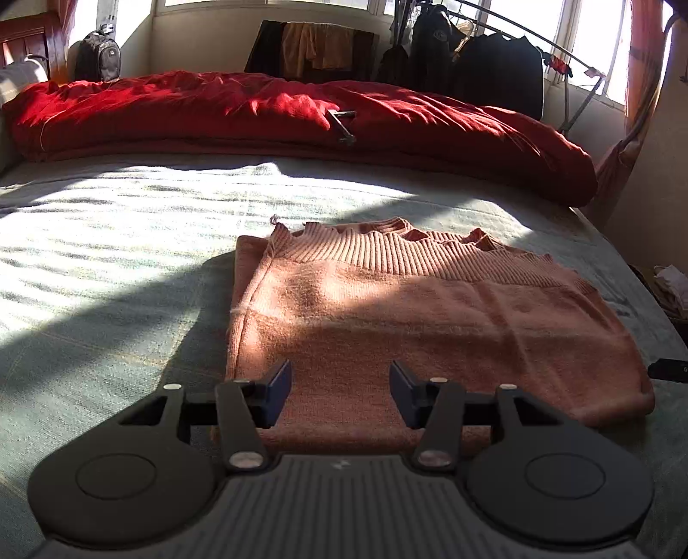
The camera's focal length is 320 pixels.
Q: From where this photo was taken, how far away is the rolled red duvet at (278,115)? A rough figure will do.
A: 0.58 meters
Q: Camera-to-salmon-pink knitted sweater at (412,318) range? A rough figure will do.
A: 0.26 meters
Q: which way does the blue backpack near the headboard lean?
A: The backpack by the headboard is black and grey, not blue.
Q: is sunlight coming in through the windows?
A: Yes, sunlight is coming in through the windows at the back.
Q: the pale green bedspread at (108,267) further than 0.21 meters from cam
True or false?
A: true
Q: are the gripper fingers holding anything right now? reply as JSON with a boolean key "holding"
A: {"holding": false}
Q: Guess how far the surface at (442,311) is from the lens. A rough figure will do.
A: 0.28 meters
